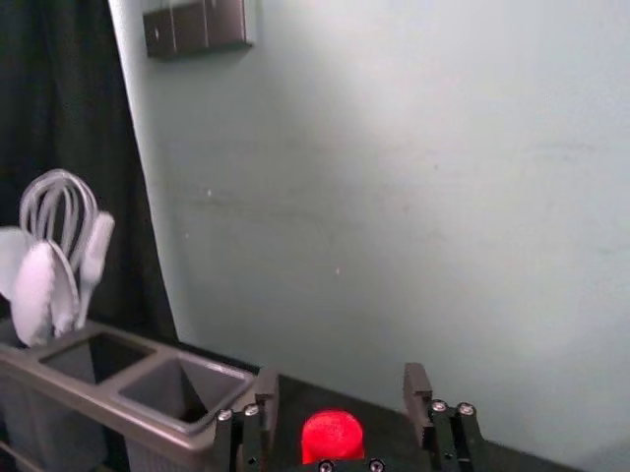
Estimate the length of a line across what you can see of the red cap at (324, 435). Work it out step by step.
Actual size ~ 2.9 cm
Edge pixels: (301, 437), (362, 434)
Apparent size = sqrt((362 - 301)**2 + (437 - 434)**2) = 61 px
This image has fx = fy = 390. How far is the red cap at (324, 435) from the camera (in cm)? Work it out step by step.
Distance from the camera = focal length * actual size / apparent size = 390 * 2.9 / 61 = 18.5 cm
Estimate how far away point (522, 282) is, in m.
0.61
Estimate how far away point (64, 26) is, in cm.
78.3
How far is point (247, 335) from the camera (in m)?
0.93
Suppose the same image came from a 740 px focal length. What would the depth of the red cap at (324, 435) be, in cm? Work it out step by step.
Distance from the camera = focal length * actual size / apparent size = 740 * 2.9 / 61 = 35.2 cm
